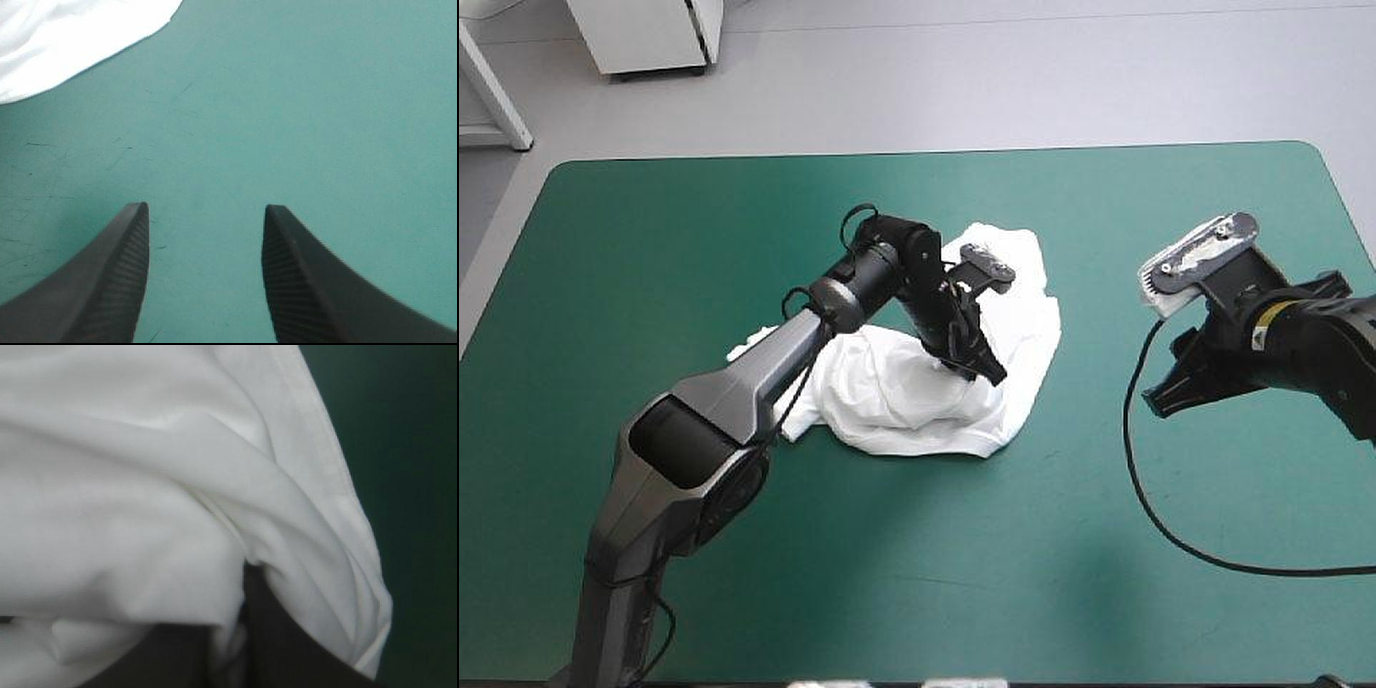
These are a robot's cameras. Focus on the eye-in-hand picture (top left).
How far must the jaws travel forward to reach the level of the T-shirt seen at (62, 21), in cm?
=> Approximately 26.8 cm.
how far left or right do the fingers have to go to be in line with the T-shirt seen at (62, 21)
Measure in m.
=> Left: 0.126 m.
